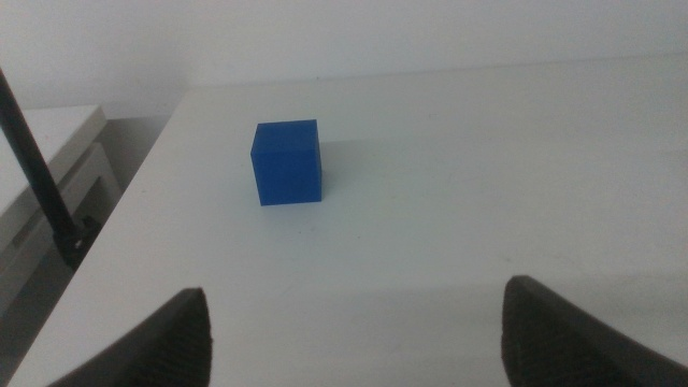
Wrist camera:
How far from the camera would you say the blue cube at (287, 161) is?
37 centimeters
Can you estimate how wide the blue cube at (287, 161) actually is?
5 centimeters
